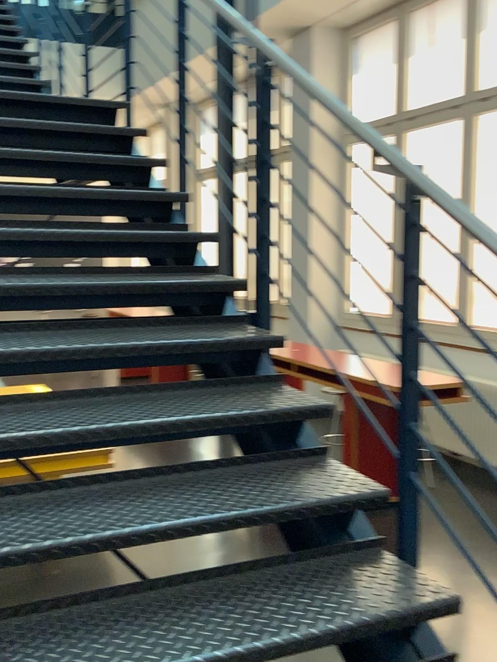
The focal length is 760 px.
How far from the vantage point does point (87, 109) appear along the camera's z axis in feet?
13.3

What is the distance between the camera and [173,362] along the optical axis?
2354 mm

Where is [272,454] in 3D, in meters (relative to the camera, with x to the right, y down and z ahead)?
(0.07, 0.37, 2.25)

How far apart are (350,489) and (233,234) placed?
1278mm

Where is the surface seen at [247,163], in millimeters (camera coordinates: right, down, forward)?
(-3, -659, 2959)

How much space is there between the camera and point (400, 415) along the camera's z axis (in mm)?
2035

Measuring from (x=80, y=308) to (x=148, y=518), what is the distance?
2.99ft

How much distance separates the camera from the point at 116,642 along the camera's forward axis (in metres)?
1.53

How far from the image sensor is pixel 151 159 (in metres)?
3.82

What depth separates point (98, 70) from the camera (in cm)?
431

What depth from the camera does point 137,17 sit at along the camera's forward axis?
13.4ft

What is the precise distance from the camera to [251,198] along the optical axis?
294 centimetres

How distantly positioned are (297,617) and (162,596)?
1.06ft

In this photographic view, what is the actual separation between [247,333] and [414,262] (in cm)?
68

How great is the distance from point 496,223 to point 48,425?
2842 mm

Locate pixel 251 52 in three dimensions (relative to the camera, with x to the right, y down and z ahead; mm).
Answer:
(11, -1086, 2939)

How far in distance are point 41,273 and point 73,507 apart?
1.05 m

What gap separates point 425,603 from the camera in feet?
5.94
